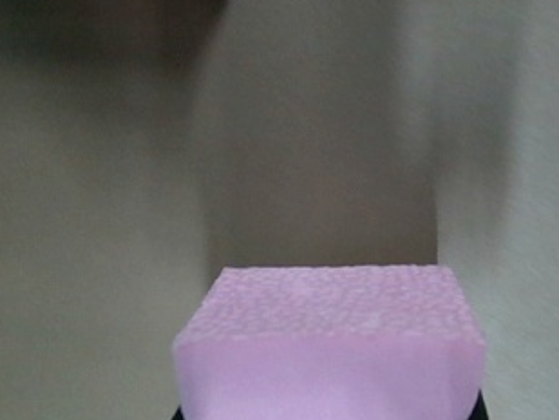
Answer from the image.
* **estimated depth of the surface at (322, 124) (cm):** 19.7
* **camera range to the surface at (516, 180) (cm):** 19.2
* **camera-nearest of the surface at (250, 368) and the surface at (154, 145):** surface at (250, 368)
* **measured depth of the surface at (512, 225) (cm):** 19.5
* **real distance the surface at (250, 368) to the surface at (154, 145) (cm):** 9.0
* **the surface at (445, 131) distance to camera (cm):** 19.2
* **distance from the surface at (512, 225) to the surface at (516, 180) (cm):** 1.3
